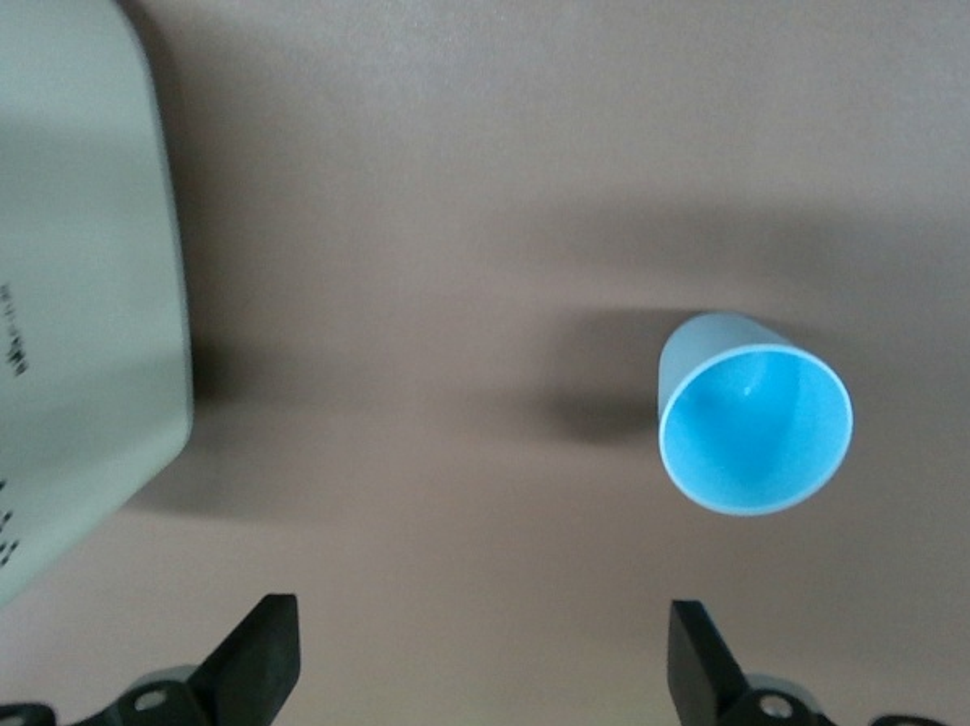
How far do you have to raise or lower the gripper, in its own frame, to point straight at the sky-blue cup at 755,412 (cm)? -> 4.0 cm up
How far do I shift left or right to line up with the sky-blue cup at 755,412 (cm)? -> 12.8 cm to the right
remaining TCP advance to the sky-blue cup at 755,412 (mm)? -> 159 mm
